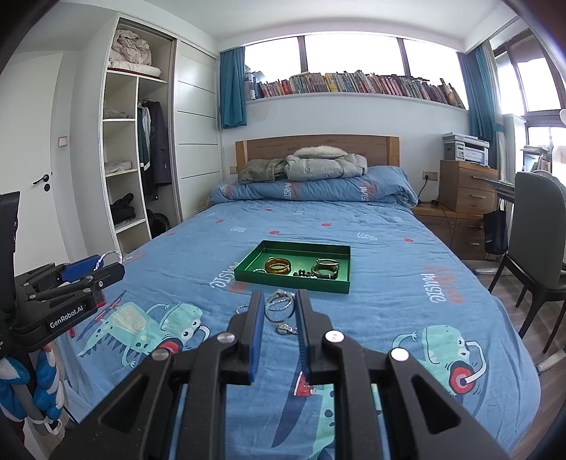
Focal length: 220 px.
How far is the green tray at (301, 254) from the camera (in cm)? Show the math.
Physical size ≈ 31.4 cm
Edge pixels: (241, 261), (349, 270)
Size in pixels = sqrt((349 - 241)^2 + (270 - 261)^2) = 108 px
Depth = focal length * physical size / size in pixels = 220 * 31.4 / 108 = 64.0 cm
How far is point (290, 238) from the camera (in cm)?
85.6
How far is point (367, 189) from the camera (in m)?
1.407
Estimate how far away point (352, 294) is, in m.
0.483
